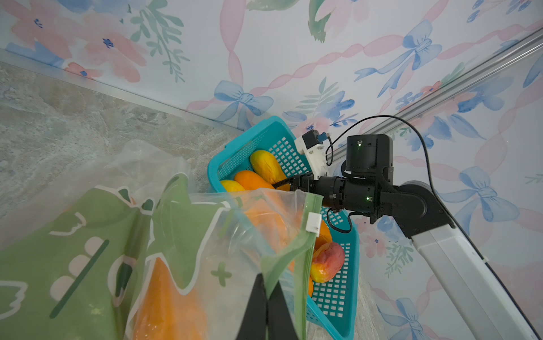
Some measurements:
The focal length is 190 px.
The estimated depth of the surface at 378,259 from the camera is 67.3cm.
The distance separating the surface at 409,167 and the surface at 394,106 is roughly 19.9cm.
In this image, the depth of the surface at 409,167 is roughly 63.6cm.
The surface at 47,27 lies at roughly 24.1cm from the camera.
The distance from the camera to the surface at 50,202 is 21.2cm.
A string stretched from the surface at 390,223 to the surface at 50,202 would measure 81.9cm.
